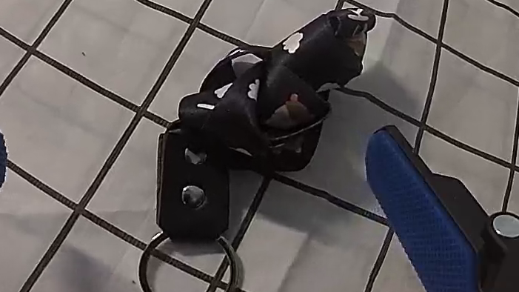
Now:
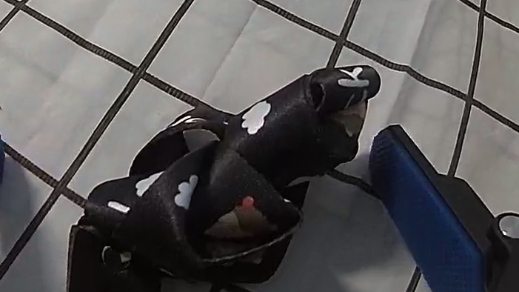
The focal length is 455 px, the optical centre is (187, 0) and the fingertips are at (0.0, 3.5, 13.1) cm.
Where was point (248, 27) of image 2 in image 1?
out of view
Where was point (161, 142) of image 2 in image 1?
[221, 68]
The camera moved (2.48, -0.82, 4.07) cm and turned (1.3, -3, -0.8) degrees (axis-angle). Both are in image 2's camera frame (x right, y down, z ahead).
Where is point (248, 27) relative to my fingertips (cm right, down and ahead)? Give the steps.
Match in image 1: out of view, so can't triangulate
Depth by eye ≈ 13.7 cm
Right of the camera = (x − centre x) × depth / focal length = (248 − 187) × 13.7 / 455 = 1.8 cm
Down from the camera = (y − centre y) × depth / focal length = (27 − 0) × 13.7 / 455 = 0.8 cm
Offset = (right, down, depth) − fingertips = (1.8, 0.8, 13.7) − (0.0, 3.5, 13.1) = (1.8, -2.7, 0.6) cm
If I closed now, would that point be between the fingertips? no
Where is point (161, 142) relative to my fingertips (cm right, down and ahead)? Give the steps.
Match in image 1: (221, 68)
Lens distortion: small
Corrected for the turn = (221, 68) rotated by (-1.3, 3, 0.8) degrees = (244, 80)
Disparity in x = 244 − 161 = 83 px
Pixels from centre = 244 − 187 = 57 px
Depth = (focal length × move right − pixels from centre × move ahead) / disparity = (455 × 2.48 − 57 × 4.07) / 83 = (1128.4 − 231.99) / 83 = 896.41 / 83 = 10.8 cm
Right of the camera = (x − centre x) × depth / focal length = (161 − 187) × 10.8 / 455 = -0.6 cm
Down from the camera = (y − centre y) × depth / focal length = (142 − 0) × 10.8 / 455 = 3.4 cm
Offset = (right, down, depth) − fingertips = (-0.6, 3.4, 10.8) − (0.0, 3.5, 13.1) = (-0.6, -0.1, -2.3) cm
If I closed now, would that point be between the fingertips? yes
